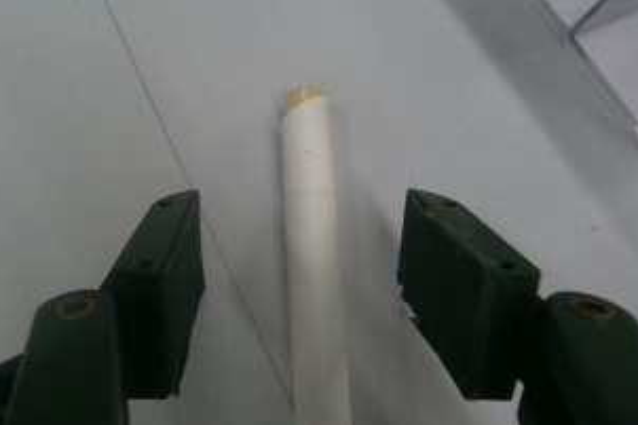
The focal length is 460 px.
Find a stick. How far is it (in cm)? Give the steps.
Pixel: (315, 265)
Endpoints: (286, 273), (339, 269)
Apparent span = √((339 - 286)² + (273 - 269)²) = 53 px
Actual span ≈ 1.3 cm
Distance from the camera = focal length × actual span / apparent span = 460 × 1.3 / 53 = 11.3 cm
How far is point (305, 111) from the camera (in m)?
0.116
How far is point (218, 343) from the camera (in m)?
0.115
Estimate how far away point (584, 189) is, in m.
0.118
